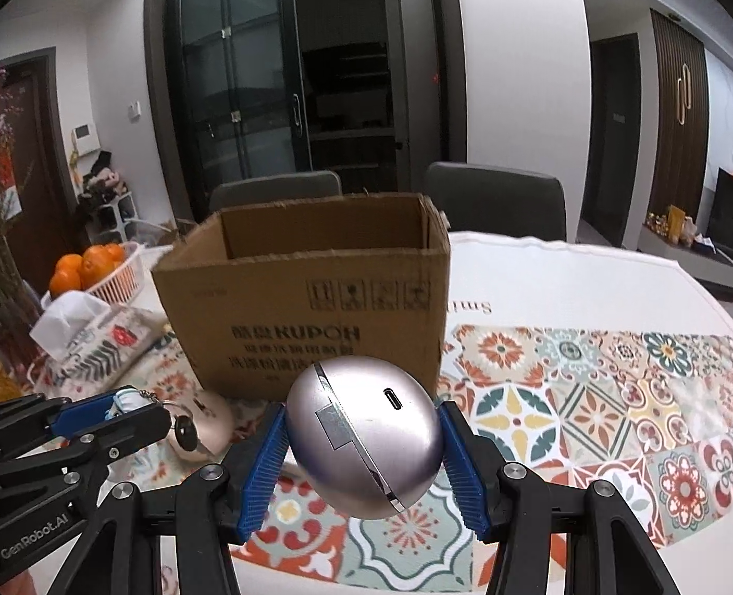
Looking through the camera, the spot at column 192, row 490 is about 6.0 cm away.
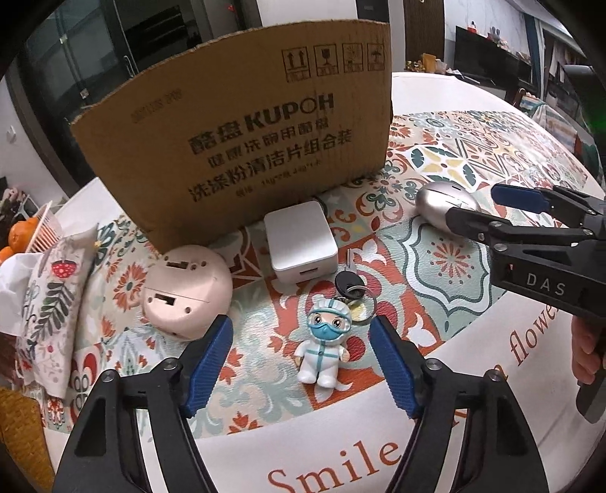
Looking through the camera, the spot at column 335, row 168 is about 18.5 cm away.
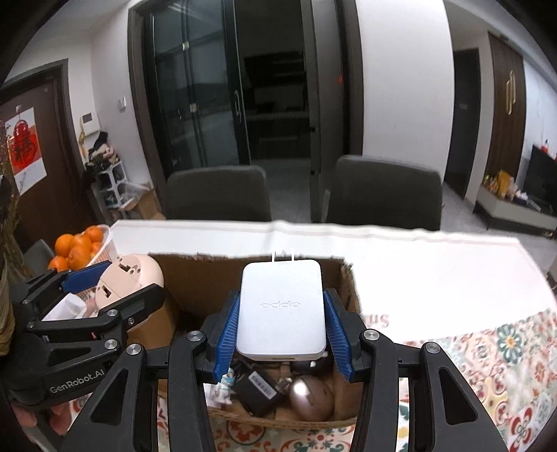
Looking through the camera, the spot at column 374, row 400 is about 4.3 cm away.
